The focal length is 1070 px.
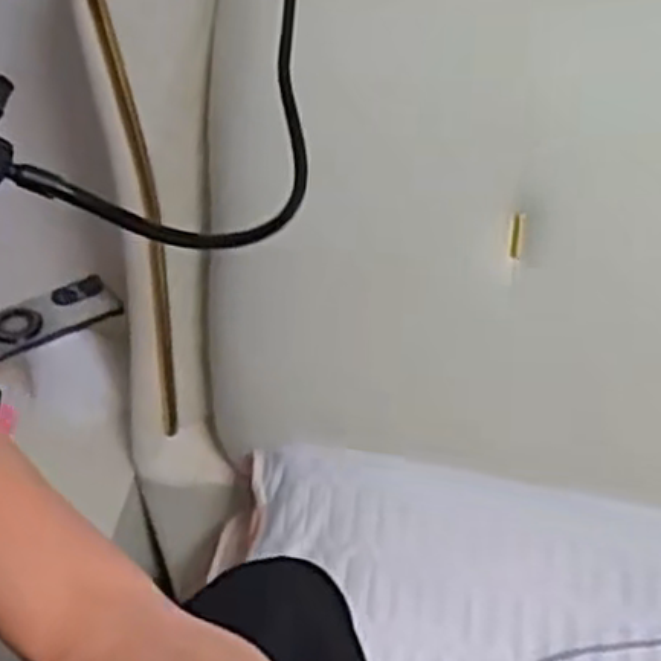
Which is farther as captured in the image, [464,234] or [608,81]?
[464,234]

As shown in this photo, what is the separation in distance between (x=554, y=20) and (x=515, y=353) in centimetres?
37.1

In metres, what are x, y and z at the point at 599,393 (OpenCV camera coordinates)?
(0.278, 0.062, 1.194)

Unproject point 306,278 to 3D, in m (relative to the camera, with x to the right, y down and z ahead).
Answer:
(-0.029, -0.060, 1.224)

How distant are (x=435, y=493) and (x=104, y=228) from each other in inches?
19.10

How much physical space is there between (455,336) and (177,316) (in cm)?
31.4

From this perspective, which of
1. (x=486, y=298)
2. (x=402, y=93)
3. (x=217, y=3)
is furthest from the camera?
(x=486, y=298)

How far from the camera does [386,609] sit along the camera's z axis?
100.3 cm

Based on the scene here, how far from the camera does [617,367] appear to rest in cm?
117.4

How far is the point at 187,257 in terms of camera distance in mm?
1222

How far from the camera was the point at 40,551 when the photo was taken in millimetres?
371

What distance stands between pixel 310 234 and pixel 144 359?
23.3cm

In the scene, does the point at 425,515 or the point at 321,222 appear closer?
the point at 425,515

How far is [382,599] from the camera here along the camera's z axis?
1.005 metres

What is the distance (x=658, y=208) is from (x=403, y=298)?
0.277 m

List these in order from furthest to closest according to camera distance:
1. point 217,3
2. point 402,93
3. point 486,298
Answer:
point 486,298, point 402,93, point 217,3

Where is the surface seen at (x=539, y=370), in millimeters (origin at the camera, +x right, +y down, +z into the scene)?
(219, 39, 1200)

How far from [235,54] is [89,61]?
0.146 m

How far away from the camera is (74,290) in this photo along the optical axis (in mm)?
1234

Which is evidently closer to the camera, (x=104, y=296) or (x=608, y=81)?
(x=608, y=81)

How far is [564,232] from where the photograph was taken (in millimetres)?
1137

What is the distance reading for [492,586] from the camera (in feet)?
3.307

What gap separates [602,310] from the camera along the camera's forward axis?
45.54 inches
